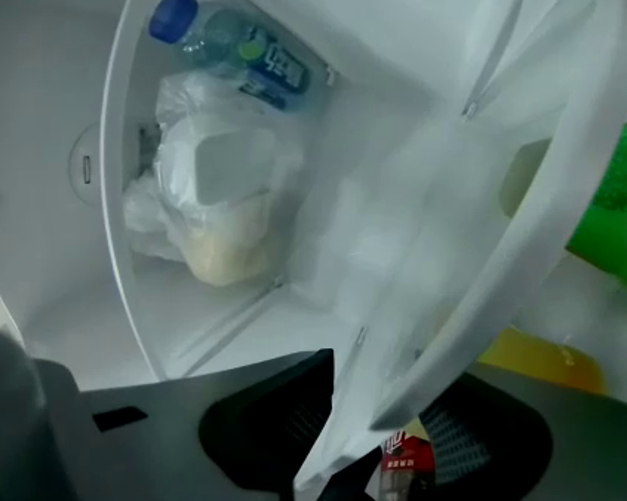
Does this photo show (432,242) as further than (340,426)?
Yes

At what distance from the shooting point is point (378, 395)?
0.29 meters

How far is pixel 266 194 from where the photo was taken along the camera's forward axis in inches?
11.48

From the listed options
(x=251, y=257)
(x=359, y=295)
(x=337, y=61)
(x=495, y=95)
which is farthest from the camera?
(x=359, y=295)

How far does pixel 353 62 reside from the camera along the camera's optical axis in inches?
8.25

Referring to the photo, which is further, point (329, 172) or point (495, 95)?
point (329, 172)

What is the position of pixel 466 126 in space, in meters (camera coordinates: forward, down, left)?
(0.216, -0.161, -0.186)

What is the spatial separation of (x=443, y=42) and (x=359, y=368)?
40.6 centimetres

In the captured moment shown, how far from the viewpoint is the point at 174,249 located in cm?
30.7

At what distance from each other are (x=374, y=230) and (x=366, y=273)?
7.5 centimetres

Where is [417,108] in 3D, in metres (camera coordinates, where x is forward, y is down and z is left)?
(0.241, -0.189, -0.128)

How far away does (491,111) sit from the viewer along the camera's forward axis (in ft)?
0.54

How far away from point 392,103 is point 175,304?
0.45 m

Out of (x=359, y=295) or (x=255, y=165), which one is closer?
(x=255, y=165)

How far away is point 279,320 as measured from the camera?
38.6cm

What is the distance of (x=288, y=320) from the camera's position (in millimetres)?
392

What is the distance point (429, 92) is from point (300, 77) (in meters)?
0.16

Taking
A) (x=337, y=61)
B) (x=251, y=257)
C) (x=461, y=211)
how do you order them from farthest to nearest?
(x=251, y=257) → (x=461, y=211) → (x=337, y=61)

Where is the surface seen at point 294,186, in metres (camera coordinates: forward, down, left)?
(0.345, -0.099, 0.032)

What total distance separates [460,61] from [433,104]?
4.88 inches

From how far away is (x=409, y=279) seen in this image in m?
0.33

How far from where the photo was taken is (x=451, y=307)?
1.003 feet

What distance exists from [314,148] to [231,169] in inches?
6.10
